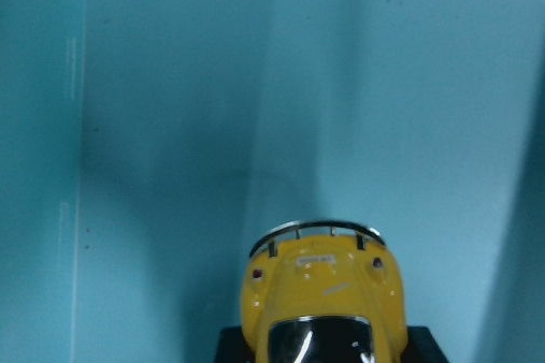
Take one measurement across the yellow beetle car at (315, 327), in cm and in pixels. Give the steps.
Real span ~ 4.6 cm
Opposite edges: (242, 327), (405, 327)
Span in pixels = 405 - 242 = 163 px
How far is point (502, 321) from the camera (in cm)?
19.4
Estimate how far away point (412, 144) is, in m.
0.179
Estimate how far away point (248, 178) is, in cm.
18.4
